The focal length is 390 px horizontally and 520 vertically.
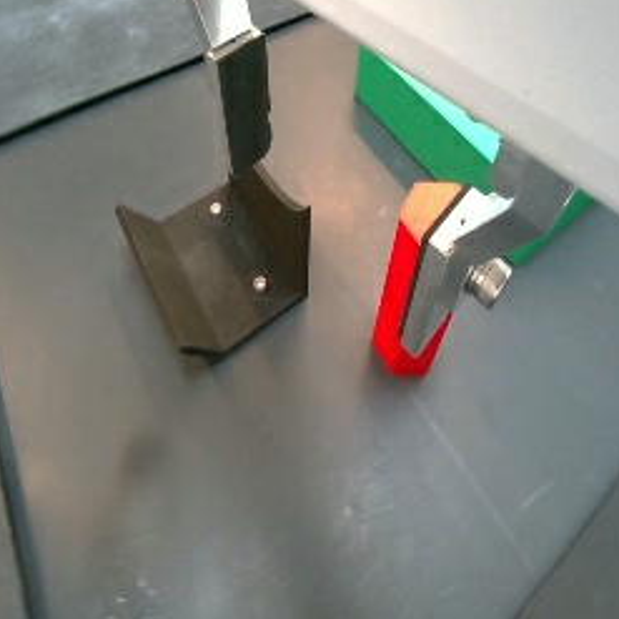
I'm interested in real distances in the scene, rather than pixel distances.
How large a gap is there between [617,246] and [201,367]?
37.1cm

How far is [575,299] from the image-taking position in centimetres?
32.4

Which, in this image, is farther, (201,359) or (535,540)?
(201,359)

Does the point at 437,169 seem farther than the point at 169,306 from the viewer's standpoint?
Yes

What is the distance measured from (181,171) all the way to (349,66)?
228mm

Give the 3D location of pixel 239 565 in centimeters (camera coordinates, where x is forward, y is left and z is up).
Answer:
(23.2, 4.2, -11.4)

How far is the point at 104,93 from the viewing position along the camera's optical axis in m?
0.42

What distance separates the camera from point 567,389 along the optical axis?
0.944ft

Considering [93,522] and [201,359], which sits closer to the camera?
[93,522]

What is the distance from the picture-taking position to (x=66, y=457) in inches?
10.07

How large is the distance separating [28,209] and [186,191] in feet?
0.47

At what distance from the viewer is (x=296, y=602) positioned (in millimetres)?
224

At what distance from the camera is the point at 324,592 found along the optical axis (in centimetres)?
22.7

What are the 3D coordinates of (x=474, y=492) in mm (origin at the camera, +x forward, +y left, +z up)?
(254, -107, -89)

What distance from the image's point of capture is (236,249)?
0.33m

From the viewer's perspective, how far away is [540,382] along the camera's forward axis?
0.29m

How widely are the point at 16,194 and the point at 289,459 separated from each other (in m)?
0.32

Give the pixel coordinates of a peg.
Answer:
(402,306)
